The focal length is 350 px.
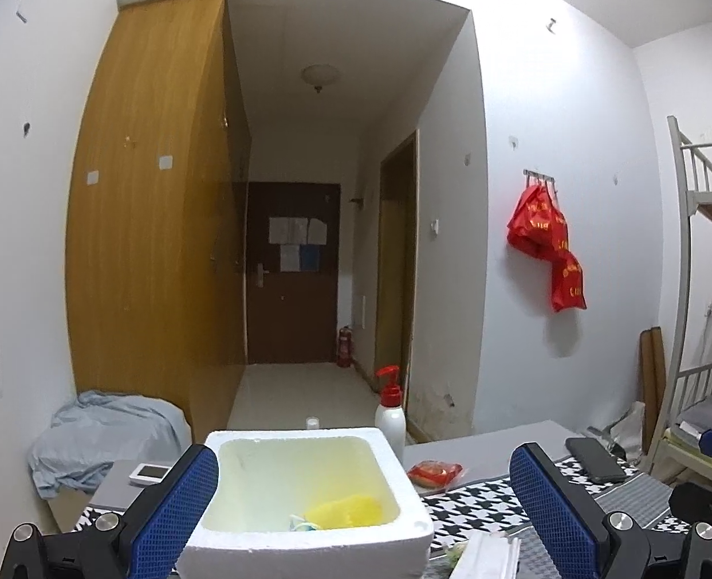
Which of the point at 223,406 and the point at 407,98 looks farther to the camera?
the point at 407,98

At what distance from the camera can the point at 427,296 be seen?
81.86 inches

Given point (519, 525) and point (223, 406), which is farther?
point (223, 406)

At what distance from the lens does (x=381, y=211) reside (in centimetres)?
296.0

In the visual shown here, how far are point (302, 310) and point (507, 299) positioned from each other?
2807 mm

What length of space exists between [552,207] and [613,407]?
1.38 m

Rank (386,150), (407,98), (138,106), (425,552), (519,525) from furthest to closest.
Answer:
(386,150) > (407,98) > (138,106) > (519,525) > (425,552)

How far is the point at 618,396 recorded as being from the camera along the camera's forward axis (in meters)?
1.74

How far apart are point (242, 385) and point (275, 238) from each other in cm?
165.8

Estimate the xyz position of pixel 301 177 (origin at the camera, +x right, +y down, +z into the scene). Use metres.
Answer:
(-0.626, -1.299, 3.890)

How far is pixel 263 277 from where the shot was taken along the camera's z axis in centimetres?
386.4

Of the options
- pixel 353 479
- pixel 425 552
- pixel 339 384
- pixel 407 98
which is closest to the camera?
pixel 425 552

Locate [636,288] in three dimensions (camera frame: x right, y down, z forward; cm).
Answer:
(176.5, -8.3, 171.7)

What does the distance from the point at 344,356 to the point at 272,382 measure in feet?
3.00

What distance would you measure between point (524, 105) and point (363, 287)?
238.7cm

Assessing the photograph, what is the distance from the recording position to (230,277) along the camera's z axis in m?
2.79

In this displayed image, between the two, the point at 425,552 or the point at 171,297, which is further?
the point at 171,297

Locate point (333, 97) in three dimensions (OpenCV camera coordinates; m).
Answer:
(-0.203, -1.690, 2.762)

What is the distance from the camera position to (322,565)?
6.64 inches

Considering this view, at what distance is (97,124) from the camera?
115.2 cm

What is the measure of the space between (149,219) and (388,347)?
223.4cm

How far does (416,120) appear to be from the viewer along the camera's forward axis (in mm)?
2248

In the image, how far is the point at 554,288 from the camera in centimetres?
151.4
